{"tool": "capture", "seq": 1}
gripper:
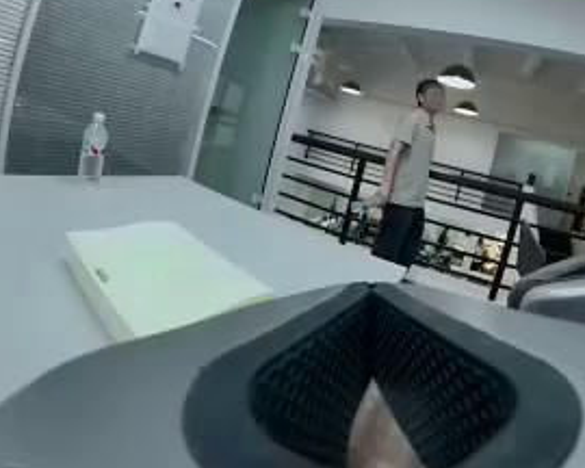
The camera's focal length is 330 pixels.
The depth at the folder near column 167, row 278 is 0.55m.
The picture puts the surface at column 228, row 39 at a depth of 1.86m.
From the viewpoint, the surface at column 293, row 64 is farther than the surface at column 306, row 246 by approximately 1.59m.
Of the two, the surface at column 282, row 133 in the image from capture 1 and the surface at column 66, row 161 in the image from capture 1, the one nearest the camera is the surface at column 66, row 161 in the image from capture 1.
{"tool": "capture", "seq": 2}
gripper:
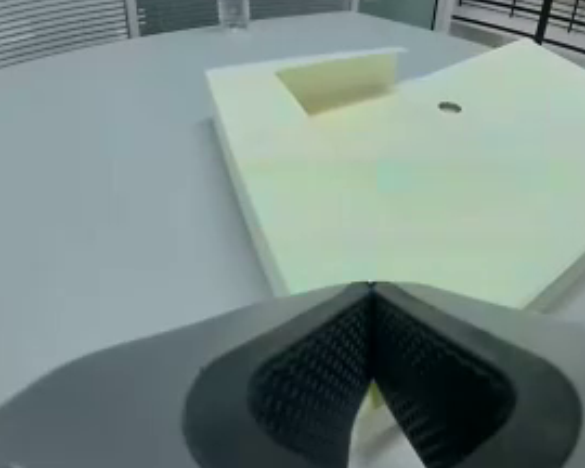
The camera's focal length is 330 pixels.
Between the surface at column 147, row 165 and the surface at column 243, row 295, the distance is 0.16m.
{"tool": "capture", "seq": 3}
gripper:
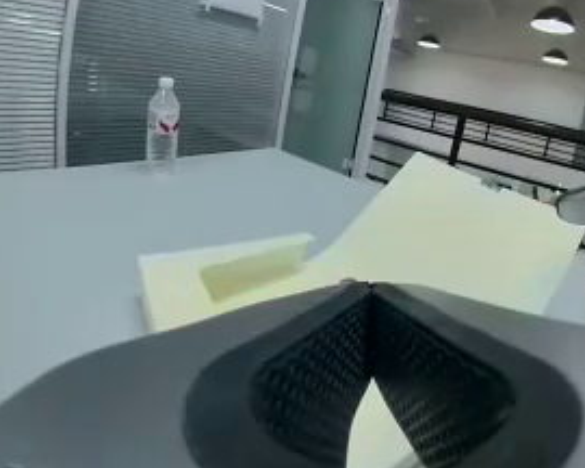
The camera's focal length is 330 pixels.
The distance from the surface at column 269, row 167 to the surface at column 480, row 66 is 4.82m.
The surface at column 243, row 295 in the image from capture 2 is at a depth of 0.19m.
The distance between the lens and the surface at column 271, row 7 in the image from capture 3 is 1.38m.
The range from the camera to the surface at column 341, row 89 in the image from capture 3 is 2.16m.
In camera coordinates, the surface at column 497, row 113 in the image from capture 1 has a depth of 4.64m.
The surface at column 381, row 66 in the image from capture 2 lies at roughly 0.32m from the camera.
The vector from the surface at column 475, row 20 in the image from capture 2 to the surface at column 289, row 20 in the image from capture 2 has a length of 2.60m.
